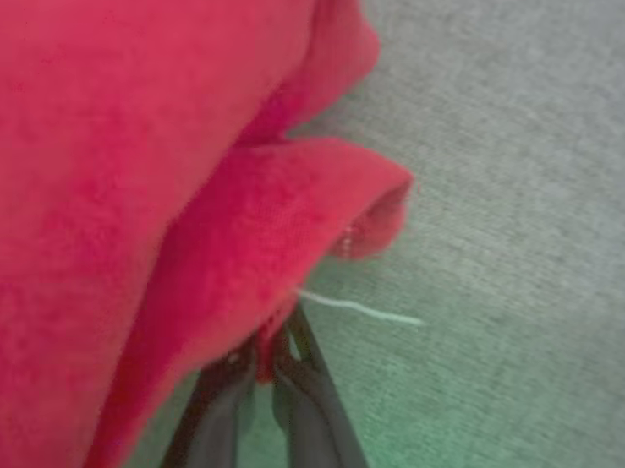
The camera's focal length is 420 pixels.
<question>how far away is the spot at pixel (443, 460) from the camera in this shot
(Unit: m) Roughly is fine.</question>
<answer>Maybe 0.12 m.</answer>
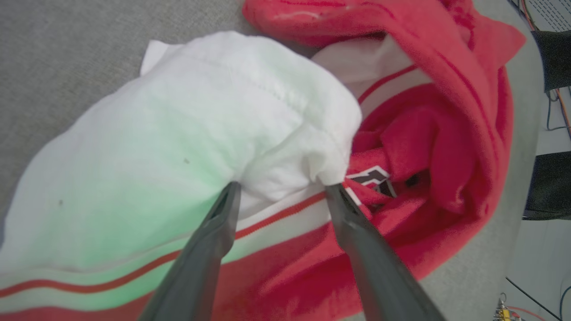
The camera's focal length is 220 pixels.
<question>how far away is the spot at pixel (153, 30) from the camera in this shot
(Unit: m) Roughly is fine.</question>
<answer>Maybe 0.13 m.</answer>
